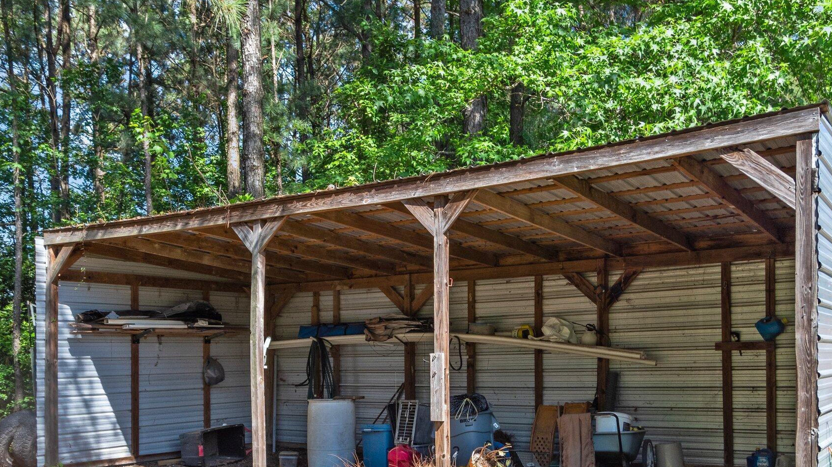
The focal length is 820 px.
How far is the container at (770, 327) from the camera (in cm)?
862.0
